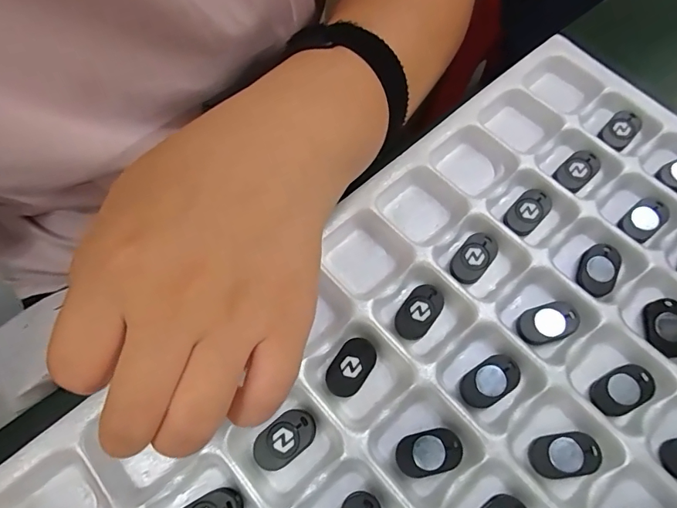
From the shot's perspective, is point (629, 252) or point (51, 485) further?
point (629, 252)

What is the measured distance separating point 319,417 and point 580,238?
173 millimetres

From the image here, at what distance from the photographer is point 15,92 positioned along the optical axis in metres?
0.187

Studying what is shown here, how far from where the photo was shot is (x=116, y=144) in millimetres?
231

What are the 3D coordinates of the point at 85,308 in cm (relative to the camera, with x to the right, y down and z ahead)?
(-7.9, 1.7, 13.8)

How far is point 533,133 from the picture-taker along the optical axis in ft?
0.915

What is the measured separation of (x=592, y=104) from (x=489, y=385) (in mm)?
199

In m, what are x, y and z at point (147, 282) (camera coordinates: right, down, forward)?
(-0.060, 0.009, 0.139)

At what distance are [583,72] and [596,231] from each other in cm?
12.0

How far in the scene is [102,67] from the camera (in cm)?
20.1

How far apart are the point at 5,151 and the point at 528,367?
0.263 metres

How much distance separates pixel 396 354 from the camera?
8.36 inches

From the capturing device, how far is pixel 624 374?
20.7 cm

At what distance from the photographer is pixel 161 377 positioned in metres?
0.140

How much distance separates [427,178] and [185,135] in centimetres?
14.4

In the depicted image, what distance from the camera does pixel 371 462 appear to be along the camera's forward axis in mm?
190

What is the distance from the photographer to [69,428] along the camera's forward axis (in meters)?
0.192

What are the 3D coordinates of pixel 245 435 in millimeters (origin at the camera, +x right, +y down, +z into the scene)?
(-41, 80, 195)

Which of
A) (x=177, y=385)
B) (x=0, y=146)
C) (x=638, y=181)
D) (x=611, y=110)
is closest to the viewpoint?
(x=177, y=385)

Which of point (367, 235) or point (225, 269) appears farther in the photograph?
point (367, 235)

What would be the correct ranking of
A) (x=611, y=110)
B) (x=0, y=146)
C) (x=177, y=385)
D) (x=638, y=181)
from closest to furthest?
(x=177, y=385), (x=0, y=146), (x=638, y=181), (x=611, y=110)

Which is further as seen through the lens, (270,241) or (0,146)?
(0,146)

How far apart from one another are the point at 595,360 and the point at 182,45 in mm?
255
